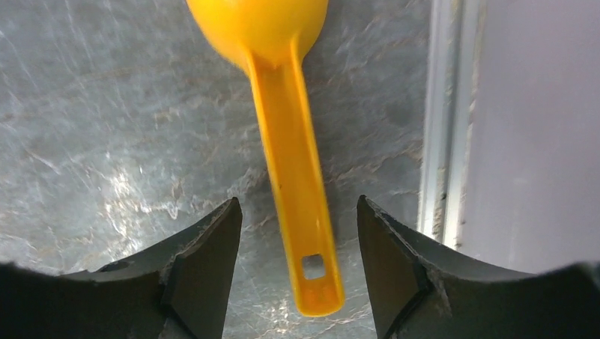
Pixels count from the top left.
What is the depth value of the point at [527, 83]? 13.8 cm
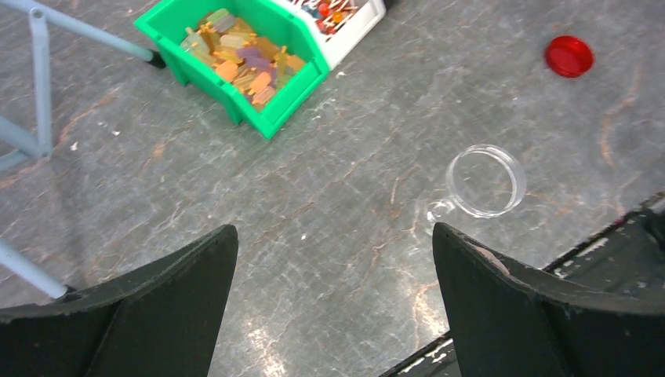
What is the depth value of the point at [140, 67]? 43.1 cm
